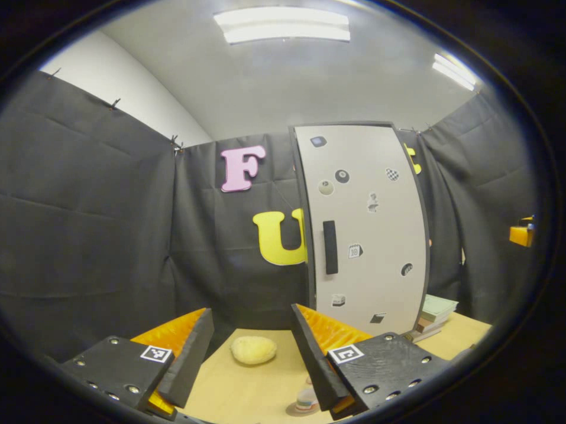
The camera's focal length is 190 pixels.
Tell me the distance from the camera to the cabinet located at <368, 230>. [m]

0.490

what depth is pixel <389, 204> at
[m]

0.491

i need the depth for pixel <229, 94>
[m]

1.897

